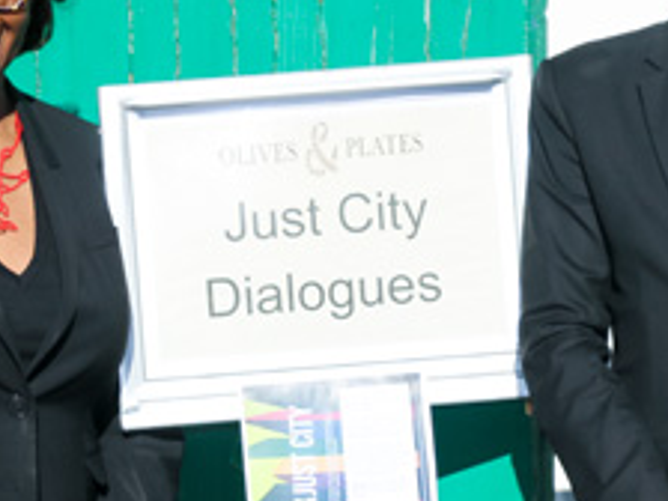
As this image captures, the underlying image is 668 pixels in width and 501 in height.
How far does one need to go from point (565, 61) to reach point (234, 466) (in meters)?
0.94

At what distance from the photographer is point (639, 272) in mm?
2563

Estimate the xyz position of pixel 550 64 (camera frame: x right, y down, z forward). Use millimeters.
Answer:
(315, -274, 2712)

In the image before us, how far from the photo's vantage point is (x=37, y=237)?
2608 mm

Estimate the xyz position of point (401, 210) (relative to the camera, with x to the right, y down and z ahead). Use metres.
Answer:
(0.10, -0.06, 2.86)

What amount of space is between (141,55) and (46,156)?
20.0 inches

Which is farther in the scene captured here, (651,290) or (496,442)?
(496,442)

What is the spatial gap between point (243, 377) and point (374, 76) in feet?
1.66

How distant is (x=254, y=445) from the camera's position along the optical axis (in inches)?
110

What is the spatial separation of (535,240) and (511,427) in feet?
1.71

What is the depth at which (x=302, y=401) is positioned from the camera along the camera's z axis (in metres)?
2.82

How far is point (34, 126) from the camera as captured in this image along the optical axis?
2.73 m

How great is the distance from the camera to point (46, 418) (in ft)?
8.34

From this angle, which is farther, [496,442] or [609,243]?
[496,442]

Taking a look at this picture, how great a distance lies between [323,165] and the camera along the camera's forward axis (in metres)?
2.84

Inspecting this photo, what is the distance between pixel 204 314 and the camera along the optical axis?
9.21 ft

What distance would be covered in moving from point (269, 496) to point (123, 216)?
0.48 m

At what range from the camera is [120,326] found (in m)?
2.64

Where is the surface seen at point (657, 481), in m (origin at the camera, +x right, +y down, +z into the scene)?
(0.42, 0.30, 2.47)

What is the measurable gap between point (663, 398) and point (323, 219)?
1.97 feet
